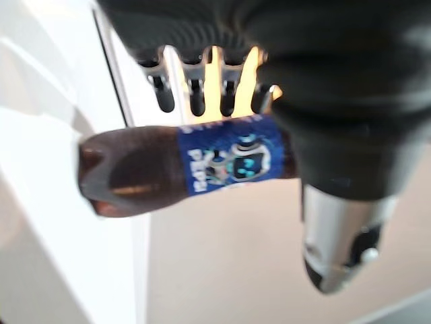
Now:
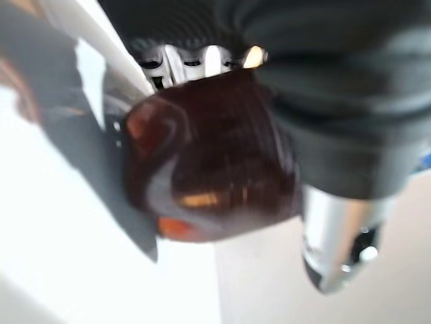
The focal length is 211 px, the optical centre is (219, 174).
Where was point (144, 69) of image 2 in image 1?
on the gripper
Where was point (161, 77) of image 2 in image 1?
on the gripper
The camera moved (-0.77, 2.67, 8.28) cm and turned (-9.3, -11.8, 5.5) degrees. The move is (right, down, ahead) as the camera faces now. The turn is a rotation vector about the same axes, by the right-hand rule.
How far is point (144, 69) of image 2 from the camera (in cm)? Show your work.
Match in image 1: it moves with the camera, so can't triangulate
Estimated depth ~ 10.6 cm
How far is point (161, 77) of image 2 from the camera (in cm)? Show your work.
Match in image 1: it moves with the camera, so can't triangulate
Estimated depth ~ 11.6 cm
